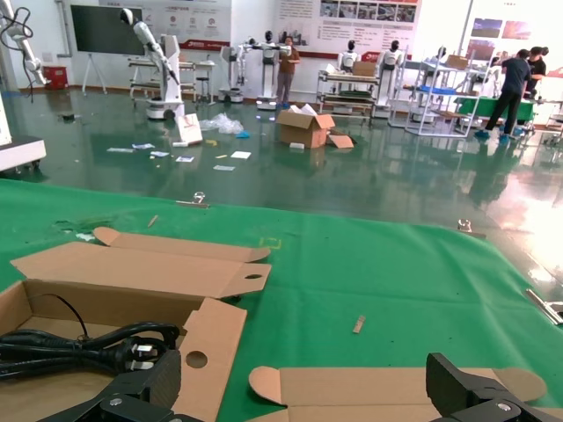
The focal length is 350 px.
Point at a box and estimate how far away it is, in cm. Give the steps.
Position in the image: (300, 127)
Edge pixels: (280, 127), (326, 132)
Size in the image = √((326 − 280)² + (132 − 127)²) = 46 px
Actual size ≈ 56.4 cm
Depth = focal length × actual size ÷ size in the image = 350 × 56.4 ÷ 46 = 429.1 cm
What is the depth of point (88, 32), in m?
5.374
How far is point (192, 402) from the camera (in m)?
0.271
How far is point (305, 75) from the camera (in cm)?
557.8
